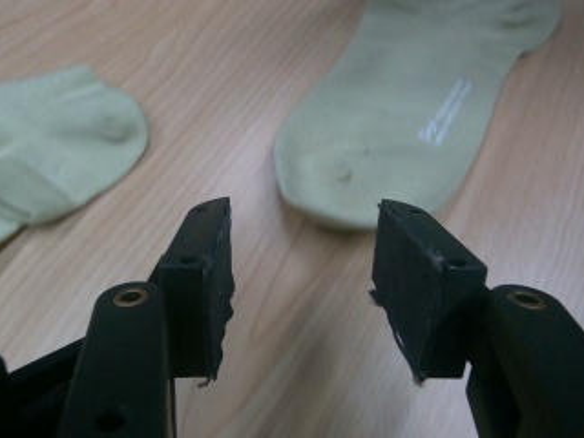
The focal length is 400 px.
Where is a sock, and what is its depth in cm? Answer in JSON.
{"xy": [380, 141], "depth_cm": 17.3}
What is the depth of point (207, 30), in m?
0.221
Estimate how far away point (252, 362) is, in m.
0.133
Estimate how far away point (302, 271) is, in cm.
14.8
